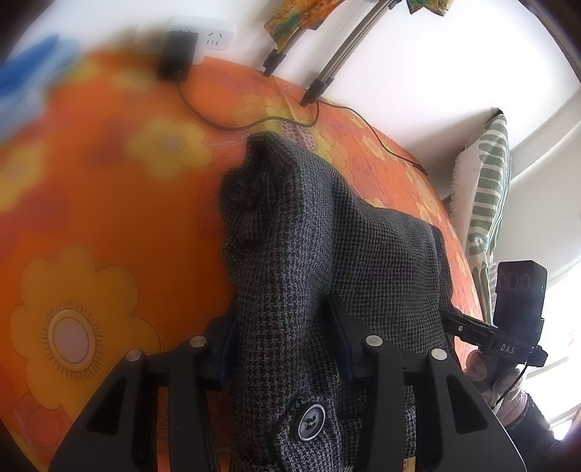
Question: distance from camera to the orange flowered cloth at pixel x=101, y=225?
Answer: 0.097 meters

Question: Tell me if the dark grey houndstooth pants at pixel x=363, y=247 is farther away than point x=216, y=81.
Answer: no

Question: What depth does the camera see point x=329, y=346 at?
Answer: 0.097 meters

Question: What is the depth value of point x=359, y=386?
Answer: 0.062 meters

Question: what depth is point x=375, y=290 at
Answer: 0.135 meters

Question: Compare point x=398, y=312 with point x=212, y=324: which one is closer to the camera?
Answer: point x=212, y=324

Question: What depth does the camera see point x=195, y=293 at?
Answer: 0.114 meters

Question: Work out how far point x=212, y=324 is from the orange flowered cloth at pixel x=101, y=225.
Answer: 0.090 meters

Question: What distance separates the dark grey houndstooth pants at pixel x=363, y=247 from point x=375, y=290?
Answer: 0.030 meters

